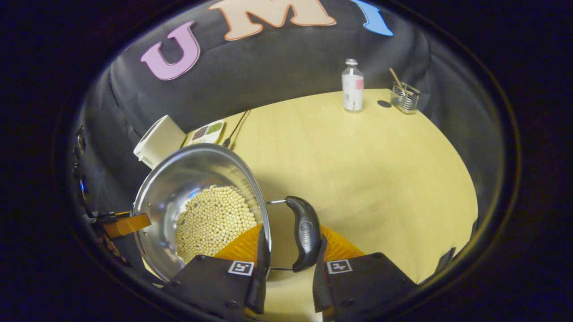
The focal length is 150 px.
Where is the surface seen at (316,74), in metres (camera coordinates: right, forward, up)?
(0.097, 0.377, 0.335)

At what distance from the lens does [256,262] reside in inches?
2.84

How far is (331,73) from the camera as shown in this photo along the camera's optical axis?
1.217ft

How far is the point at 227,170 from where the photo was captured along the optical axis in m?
0.187

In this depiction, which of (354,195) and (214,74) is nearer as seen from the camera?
(354,195)

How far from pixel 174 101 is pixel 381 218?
0.691 metres

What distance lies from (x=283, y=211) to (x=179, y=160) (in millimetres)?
187

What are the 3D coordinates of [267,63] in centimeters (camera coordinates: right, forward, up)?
(-6.2, 32.9, 34.9)

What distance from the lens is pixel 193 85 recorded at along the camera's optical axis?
33.6 cm

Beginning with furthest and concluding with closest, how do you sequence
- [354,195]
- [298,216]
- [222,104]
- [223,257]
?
[222,104]
[354,195]
[298,216]
[223,257]

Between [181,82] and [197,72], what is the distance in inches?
3.06

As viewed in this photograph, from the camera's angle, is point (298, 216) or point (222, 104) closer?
point (298, 216)

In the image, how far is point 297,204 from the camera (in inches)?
4.83

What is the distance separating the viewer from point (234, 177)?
0.633ft

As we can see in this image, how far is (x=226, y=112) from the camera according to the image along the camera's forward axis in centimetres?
47.5

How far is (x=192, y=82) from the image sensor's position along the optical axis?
1.067 feet

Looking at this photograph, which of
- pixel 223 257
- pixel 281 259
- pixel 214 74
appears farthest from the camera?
pixel 214 74

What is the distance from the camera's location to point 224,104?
44.3 cm

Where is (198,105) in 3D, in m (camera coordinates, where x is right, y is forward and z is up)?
(-0.332, 0.414, 0.249)

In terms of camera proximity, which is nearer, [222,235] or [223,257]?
[223,257]

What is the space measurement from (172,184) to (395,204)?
1.221ft

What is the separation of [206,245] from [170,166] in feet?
0.519
